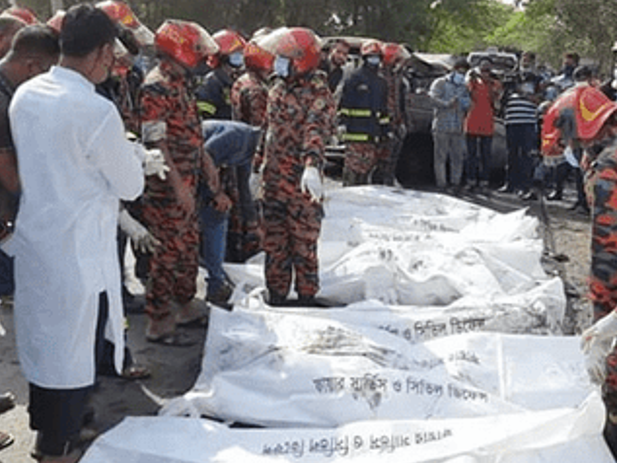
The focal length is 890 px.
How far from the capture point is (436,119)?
10.5 metres

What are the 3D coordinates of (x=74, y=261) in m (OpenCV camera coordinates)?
(-0.84, 0.11, 3.30)

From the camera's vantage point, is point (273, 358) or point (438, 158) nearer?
point (273, 358)

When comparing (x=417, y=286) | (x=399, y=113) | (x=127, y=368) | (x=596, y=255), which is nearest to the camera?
(x=596, y=255)

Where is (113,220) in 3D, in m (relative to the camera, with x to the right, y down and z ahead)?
(-0.74, -0.04, 3.47)

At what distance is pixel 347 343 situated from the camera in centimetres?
419

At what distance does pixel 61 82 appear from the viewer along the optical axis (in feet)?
10.8

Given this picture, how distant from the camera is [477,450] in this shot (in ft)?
10.3

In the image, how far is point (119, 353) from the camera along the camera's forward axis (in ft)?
11.8

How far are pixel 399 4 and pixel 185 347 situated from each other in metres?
23.3

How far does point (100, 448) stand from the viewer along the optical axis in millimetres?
3388

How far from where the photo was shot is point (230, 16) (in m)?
24.6

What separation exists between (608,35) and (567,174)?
13702 millimetres

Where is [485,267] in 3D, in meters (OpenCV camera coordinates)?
(1.13, 0.23, 5.64)

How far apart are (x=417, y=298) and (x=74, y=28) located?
284 centimetres

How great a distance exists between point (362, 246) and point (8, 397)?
8.80ft

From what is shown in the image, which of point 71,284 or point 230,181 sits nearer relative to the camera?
point 71,284

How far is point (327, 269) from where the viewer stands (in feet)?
19.8

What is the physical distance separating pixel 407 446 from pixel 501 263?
2.80 m

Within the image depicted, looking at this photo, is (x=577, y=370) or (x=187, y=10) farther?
(x=187, y=10)

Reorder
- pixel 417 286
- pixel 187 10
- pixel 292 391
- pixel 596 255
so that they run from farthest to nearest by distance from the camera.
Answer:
1. pixel 187 10
2. pixel 417 286
3. pixel 292 391
4. pixel 596 255

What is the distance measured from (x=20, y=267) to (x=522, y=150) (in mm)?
7800

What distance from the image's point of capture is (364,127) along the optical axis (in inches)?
346
